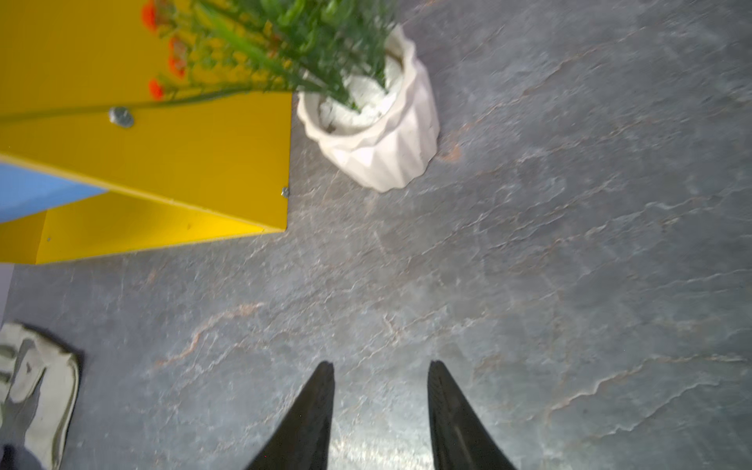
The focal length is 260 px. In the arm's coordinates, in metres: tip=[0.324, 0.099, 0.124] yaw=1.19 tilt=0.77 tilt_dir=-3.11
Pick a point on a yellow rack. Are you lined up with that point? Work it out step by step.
Yellow rack: at (182, 162)
Where the gripper would land if lowered straight down: (433, 336)
Gap right in the image ≈ -0.142 m
Gap up in the image ≈ 0.106 m
Image right, in the arm's axes = (cos(yaw), sin(yaw)) = (cos(1.19), sin(1.19)) = (0.372, 0.928)
Image up, in the arm's axes = (-sin(yaw), cos(yaw)) = (-0.928, 0.372)
Move = gap right * image right + gap up * image up = -0.142 * (0.372, 0.928) + 0.106 * (-0.928, 0.372) = (-0.151, -0.092) m
Goal = tip + move = (0.324, 0.099) + (-0.151, -0.092) = (0.173, 0.007) m
Distance to move = sqrt((-0.151)^2 + (-0.092)^2) = 0.177 m
Lined up (within 0.02 m)? 0.177 >= 0.02, so no
